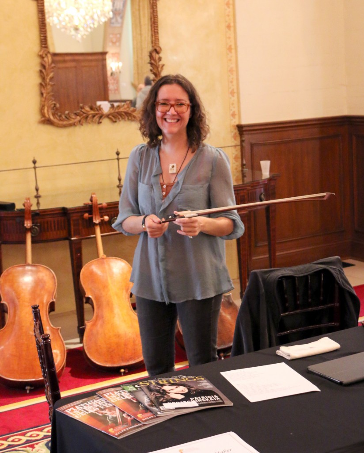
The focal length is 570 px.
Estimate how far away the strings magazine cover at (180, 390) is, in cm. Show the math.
Opposite edges: (139, 382), (232, 404)
Real size ≈ 23.6 cm
Apparent size = √((232 − 139)² + (404 − 382)²) = 96 px
Distance from the camera = focal length × real size / apparent size = 570 × 23.6 / 96 = 140.1 cm
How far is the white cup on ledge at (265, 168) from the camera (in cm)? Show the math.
Opposite edges: (265, 160), (265, 178)
Real size ≈ 13.2 cm
Apparent size = 178 − 160 = 18 px
Distance from the camera = focal length × real size / apparent size = 570 × 13.2 / 18 = 418.0 cm
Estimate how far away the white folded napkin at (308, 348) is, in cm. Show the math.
Opposite edges: (278, 355), (336, 342)
Real size ≈ 17.3 cm
Apparent size = √((336 − 278)² + (355 − 342)²) = 59 px
Distance from the camera = focal length × real size / apparent size = 570 × 17.3 / 59 = 167.1 cm
